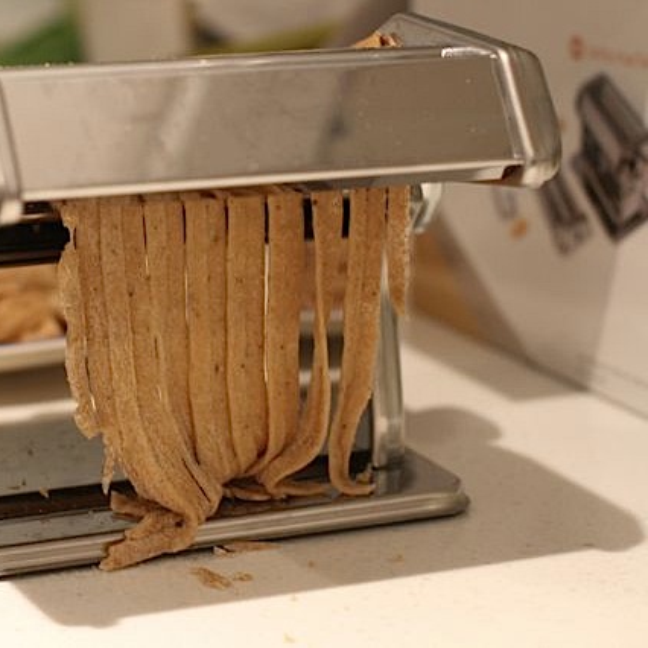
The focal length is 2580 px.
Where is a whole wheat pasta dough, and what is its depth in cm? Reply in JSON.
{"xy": [222, 343], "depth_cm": 76.7}
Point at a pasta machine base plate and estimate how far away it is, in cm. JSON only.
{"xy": [96, 524], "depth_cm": 76.7}
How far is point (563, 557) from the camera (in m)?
0.76
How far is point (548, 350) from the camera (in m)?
0.96
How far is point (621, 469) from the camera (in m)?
0.84
